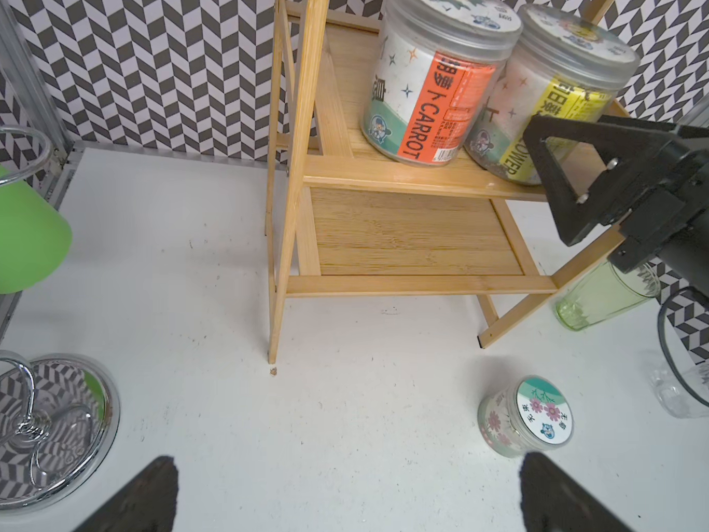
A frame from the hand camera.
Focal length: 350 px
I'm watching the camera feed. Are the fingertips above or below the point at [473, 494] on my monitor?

Above

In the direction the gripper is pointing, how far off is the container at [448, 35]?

16.3 centimetres

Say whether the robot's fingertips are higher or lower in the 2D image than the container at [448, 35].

Lower

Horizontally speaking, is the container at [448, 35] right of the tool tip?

Yes

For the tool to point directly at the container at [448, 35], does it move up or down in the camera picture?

Up

